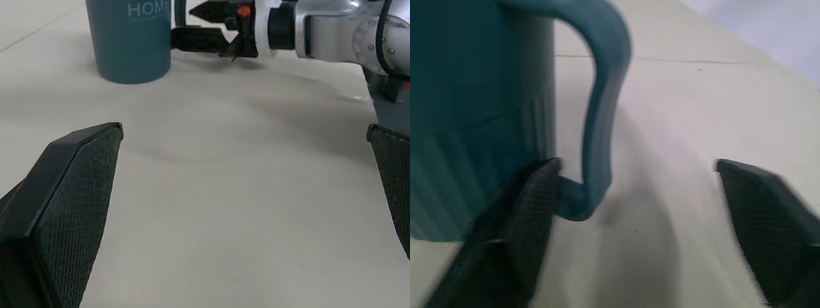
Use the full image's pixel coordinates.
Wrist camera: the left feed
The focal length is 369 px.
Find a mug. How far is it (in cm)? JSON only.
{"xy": [131, 24], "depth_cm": 33.2}
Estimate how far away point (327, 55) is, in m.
0.348
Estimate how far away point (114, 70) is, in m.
0.353
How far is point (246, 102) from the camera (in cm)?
33.9
